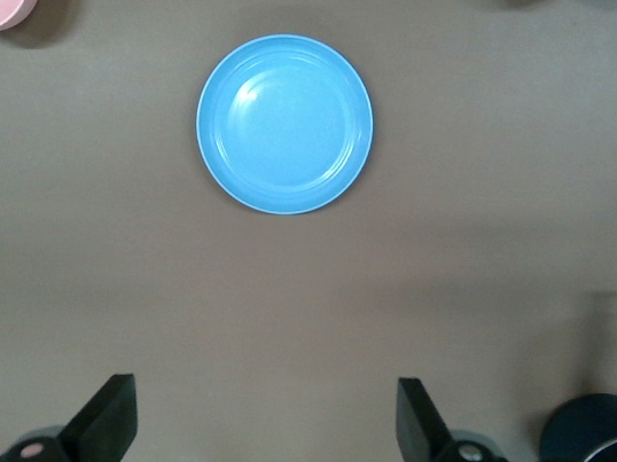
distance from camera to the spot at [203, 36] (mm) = 496
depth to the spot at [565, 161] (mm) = 529
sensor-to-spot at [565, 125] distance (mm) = 520
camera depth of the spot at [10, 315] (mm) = 573
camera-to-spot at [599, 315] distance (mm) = 574
